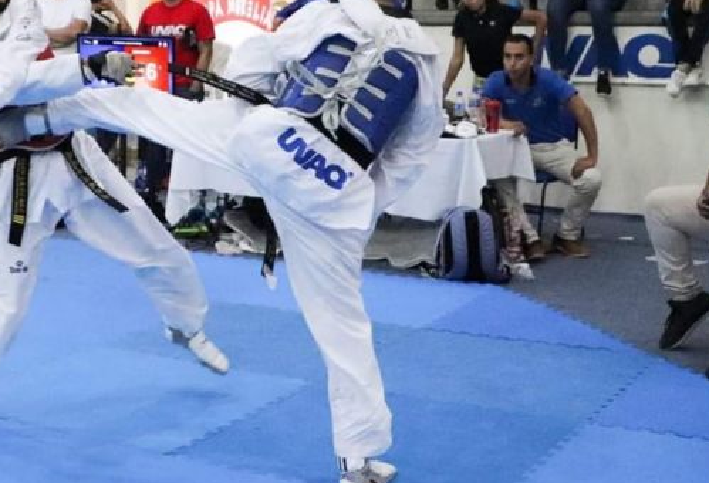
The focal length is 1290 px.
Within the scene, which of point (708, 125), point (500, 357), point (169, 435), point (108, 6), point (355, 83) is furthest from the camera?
point (108, 6)

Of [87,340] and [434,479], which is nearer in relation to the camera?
[434,479]

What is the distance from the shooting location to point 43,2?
1034 centimetres

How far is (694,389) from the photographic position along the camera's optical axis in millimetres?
5337

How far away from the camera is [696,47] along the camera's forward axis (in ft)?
28.6

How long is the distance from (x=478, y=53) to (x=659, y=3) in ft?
5.44

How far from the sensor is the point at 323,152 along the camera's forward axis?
12.7ft

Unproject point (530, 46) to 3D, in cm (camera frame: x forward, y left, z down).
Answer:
(788, -107, -119)

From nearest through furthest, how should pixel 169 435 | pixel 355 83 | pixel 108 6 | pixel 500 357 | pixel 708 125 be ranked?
pixel 355 83 < pixel 169 435 < pixel 500 357 < pixel 708 125 < pixel 108 6

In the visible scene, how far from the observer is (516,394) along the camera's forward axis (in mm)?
5276

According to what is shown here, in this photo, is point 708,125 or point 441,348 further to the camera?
point 708,125

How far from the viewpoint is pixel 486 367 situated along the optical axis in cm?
567

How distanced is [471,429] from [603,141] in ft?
16.1

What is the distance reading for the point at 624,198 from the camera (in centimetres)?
934

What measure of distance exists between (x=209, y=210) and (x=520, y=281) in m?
2.28

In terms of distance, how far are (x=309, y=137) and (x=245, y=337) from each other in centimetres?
245

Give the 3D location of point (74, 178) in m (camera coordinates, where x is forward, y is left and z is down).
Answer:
(4.67, 1.02, -0.23)

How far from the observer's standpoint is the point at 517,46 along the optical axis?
777 centimetres

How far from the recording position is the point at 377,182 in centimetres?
424

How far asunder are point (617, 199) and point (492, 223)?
2278 millimetres

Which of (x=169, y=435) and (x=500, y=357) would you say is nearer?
(x=169, y=435)

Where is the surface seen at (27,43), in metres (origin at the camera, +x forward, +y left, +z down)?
(4.32, 1.11, -0.67)

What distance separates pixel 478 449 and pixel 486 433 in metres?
0.18
